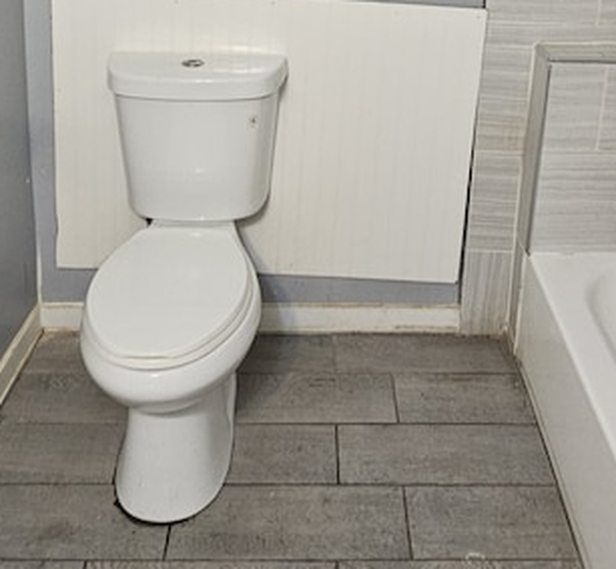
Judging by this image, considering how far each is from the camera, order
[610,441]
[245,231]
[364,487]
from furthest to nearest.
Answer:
[245,231] → [364,487] → [610,441]

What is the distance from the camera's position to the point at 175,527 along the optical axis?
206 centimetres

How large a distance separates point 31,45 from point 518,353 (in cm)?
139

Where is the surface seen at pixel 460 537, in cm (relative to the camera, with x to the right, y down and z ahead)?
(29, 48, 204)

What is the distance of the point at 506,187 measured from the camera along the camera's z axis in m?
2.54

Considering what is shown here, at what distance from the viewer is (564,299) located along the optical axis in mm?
2238

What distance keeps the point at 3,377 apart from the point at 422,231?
1054mm

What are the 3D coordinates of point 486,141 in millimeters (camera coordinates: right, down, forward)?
(435, -348, 2487)

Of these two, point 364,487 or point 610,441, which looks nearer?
point 610,441

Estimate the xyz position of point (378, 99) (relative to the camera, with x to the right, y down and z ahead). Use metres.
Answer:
(0.17, -0.44, 2.43)

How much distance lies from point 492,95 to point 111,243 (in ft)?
3.32

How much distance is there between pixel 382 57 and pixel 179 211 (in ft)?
1.94

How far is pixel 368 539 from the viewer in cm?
204

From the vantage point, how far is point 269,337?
2.72 m

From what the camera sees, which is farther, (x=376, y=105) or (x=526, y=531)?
(x=376, y=105)

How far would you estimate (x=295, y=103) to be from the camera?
2426 mm

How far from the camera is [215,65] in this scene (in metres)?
2.30

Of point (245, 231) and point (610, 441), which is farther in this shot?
point (245, 231)

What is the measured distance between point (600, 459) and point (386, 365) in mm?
839

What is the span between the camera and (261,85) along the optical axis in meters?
2.25

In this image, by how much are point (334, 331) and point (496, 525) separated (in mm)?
808

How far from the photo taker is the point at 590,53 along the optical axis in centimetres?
230

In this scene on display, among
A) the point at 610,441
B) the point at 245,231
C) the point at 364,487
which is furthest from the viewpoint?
the point at 245,231
